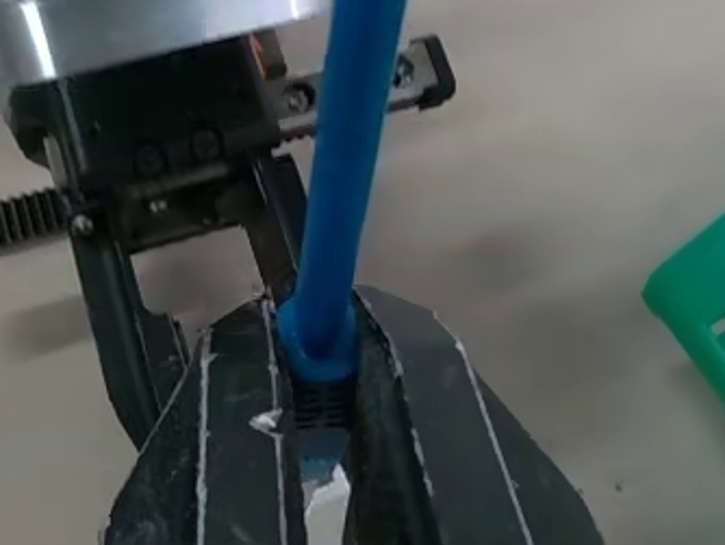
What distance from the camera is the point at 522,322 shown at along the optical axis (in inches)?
7.22

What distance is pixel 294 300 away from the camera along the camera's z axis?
0.276 feet

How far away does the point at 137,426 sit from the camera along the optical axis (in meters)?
0.137

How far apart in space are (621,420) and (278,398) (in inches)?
4.41

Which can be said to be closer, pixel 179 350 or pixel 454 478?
pixel 454 478

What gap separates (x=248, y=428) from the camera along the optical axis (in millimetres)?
70

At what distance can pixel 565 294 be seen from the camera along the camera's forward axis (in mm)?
188

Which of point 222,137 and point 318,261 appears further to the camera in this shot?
point 222,137

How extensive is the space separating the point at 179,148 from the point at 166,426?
0.077 meters

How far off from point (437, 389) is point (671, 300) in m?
0.096

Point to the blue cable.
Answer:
(380, 33)

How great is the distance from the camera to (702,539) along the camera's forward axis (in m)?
0.156

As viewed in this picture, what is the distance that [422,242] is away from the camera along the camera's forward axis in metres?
0.196

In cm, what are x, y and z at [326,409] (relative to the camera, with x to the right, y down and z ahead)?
(-0.4, 1.4, 8.7)

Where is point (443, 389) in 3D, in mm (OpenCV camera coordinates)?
(7, 10, 76)

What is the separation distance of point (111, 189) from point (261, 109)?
0.029 meters

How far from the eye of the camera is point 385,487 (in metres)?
0.072

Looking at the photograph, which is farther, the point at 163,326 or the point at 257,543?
the point at 163,326
